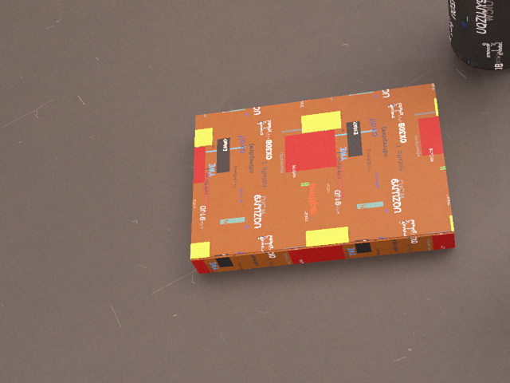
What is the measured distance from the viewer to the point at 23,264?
26.39 inches

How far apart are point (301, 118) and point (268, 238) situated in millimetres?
99

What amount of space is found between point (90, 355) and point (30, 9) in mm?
348

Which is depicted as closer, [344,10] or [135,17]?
[344,10]

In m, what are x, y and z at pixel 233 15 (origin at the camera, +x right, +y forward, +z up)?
(-0.018, 0.752, 0.147)

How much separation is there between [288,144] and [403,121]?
8.4 centimetres

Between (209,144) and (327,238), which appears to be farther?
(209,144)

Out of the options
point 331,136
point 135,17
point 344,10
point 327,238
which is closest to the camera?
point 327,238

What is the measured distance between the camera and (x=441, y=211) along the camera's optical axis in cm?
59.3

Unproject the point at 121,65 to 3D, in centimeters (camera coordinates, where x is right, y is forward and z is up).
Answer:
(-11.2, 75.0, 10.5)

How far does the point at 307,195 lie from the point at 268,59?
0.149 meters

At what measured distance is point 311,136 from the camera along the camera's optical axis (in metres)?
0.645

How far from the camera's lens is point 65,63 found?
766mm

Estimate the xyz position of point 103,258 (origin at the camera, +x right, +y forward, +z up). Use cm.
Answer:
(-11.1, 65.7, -4.9)

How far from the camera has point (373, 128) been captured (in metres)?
0.637

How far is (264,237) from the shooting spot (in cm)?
61.1

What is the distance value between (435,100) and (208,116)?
0.551ft

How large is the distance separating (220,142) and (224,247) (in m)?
0.088

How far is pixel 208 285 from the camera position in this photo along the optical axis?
627mm

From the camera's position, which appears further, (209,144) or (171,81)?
(171,81)

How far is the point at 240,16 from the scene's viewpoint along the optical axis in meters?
0.750

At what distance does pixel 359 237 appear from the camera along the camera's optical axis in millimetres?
596

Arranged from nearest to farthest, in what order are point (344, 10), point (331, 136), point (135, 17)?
point (331, 136)
point (344, 10)
point (135, 17)
